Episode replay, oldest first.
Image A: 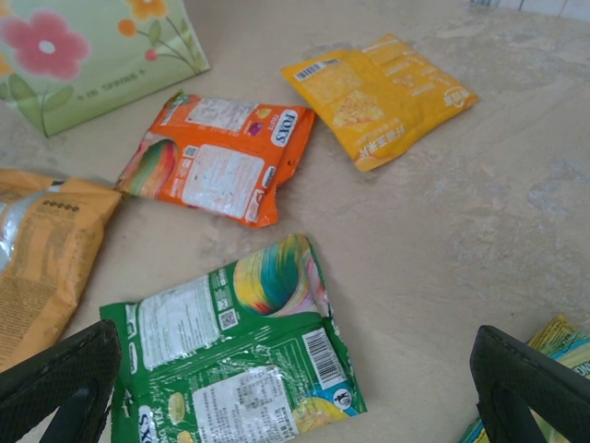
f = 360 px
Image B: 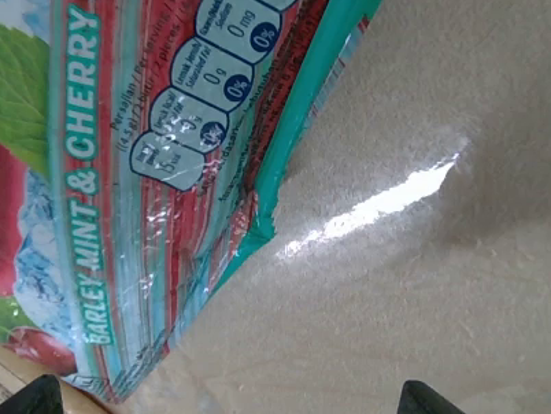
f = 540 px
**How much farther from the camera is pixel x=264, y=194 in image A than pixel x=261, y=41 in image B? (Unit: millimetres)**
232

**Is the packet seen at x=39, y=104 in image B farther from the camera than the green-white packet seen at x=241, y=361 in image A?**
No.

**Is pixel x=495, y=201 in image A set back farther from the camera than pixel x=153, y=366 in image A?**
Yes.

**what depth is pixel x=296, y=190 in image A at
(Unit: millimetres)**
328

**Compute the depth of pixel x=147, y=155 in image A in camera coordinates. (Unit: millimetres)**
345

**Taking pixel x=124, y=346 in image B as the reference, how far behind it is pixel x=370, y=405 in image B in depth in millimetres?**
30

